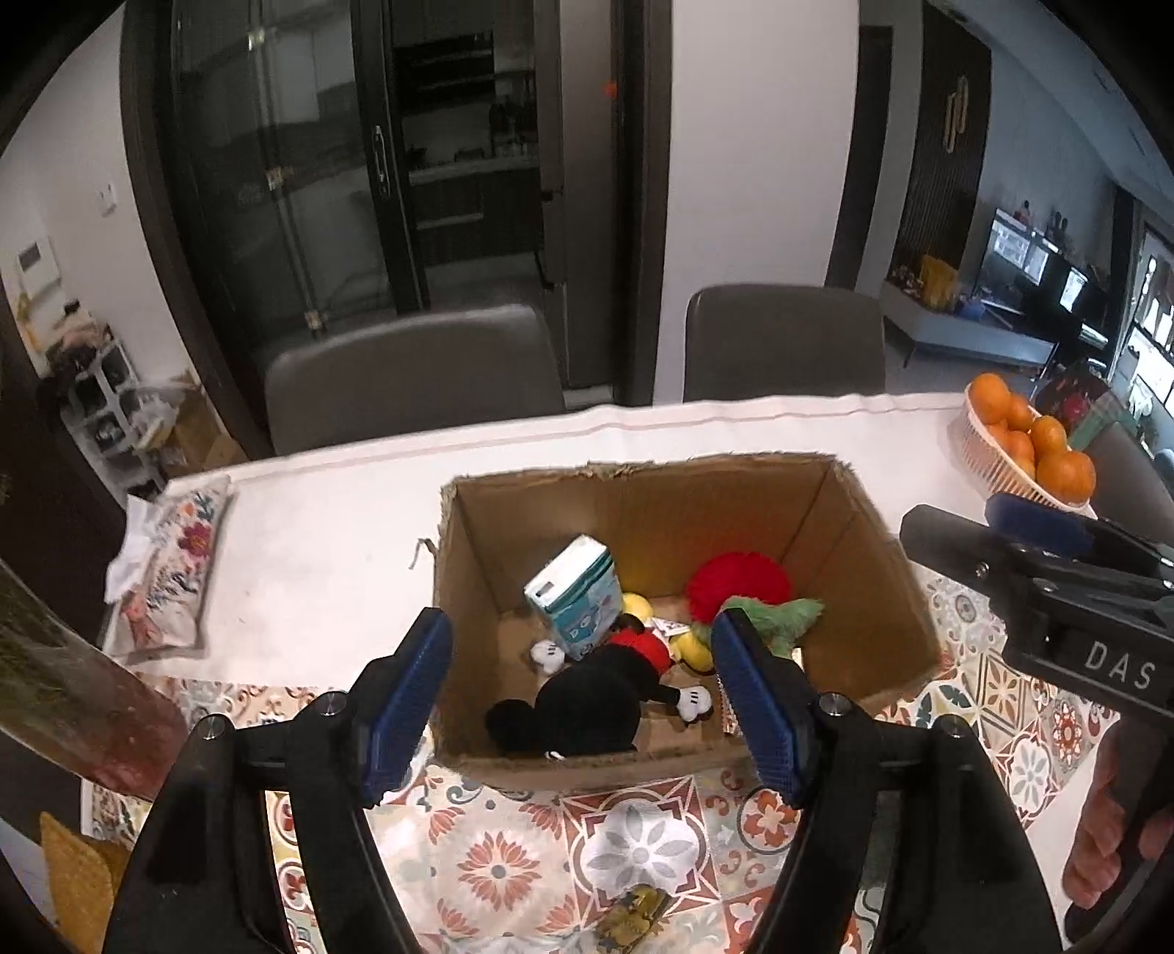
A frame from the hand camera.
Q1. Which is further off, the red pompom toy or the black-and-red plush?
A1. The red pompom toy

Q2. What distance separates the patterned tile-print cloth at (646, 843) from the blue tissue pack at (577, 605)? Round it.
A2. 0.17 m

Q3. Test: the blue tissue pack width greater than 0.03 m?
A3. Yes

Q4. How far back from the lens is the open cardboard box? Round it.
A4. 0.21 m

